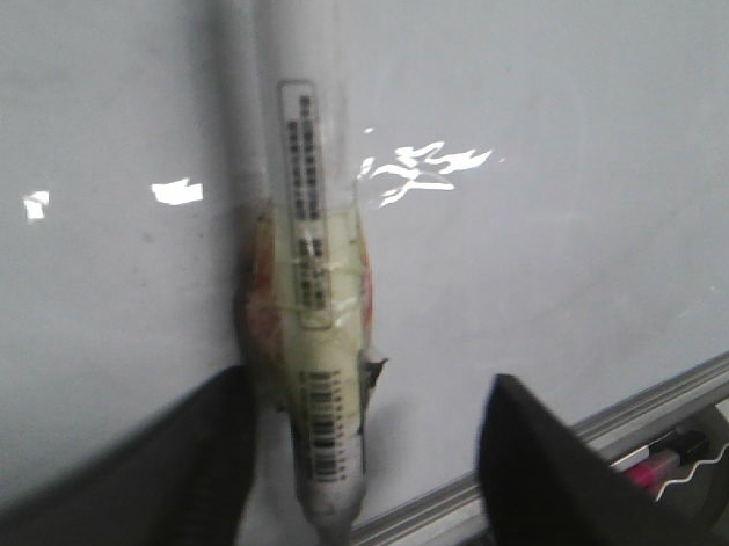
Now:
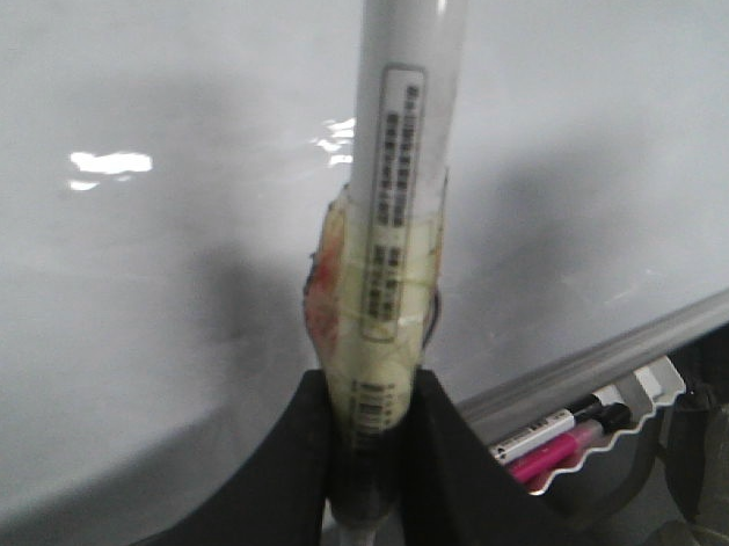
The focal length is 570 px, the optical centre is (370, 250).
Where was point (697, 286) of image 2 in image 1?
out of view
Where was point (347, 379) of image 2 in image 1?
moved
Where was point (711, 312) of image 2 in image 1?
out of view
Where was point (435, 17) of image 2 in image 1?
moved
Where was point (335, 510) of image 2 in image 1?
on the gripper
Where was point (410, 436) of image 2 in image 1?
on the gripper
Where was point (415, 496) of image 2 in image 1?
on the gripper
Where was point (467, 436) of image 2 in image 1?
on the gripper
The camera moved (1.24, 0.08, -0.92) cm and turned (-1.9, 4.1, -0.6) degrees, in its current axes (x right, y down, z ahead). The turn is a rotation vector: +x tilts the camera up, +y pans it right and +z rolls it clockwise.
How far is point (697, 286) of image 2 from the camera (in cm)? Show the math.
In image 1: out of view, so can't triangulate
Estimated depth ~ 30.2 cm
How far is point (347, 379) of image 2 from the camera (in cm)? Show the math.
In image 1: it moved, so can't triangulate
Estimated depth ~ 9.3 cm
